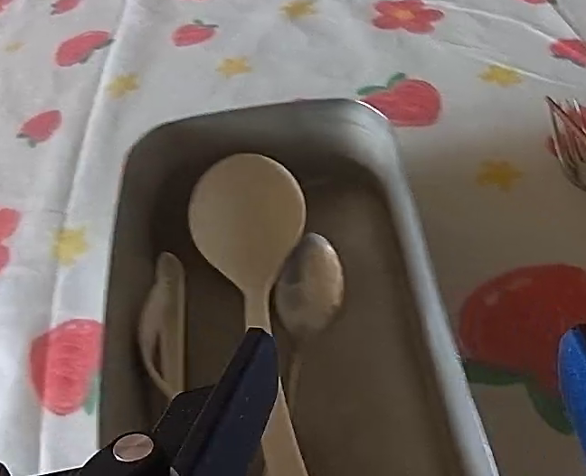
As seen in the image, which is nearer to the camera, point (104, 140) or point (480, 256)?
point (480, 256)

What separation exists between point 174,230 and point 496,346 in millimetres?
164

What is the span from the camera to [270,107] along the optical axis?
10.05 inches

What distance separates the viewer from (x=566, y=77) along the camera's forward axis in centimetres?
33.0

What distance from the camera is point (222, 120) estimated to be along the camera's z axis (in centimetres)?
25.8

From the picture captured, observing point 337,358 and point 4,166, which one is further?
point 4,166

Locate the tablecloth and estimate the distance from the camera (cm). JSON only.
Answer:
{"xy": [332, 16], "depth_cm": 39.8}

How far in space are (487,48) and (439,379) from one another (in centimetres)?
25.0

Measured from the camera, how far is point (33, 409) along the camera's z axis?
23.3 centimetres

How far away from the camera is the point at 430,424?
0.688 feet

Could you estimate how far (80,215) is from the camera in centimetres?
30.1

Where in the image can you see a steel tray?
(422,233)

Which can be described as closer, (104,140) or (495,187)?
(495,187)

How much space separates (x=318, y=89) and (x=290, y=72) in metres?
0.028

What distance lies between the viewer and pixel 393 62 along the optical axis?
1.162 feet

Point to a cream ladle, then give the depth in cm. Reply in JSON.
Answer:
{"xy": [250, 215], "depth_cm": 25.7}

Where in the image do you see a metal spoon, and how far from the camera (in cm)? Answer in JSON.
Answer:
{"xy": [314, 287], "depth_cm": 24.2}

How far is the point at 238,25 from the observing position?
0.404m

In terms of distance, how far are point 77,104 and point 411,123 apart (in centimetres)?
23.2

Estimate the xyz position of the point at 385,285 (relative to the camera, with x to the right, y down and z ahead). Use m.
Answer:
(0.042, 0.022, 0.250)

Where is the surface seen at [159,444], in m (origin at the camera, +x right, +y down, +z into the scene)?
(-0.024, 0.034, 0.087)
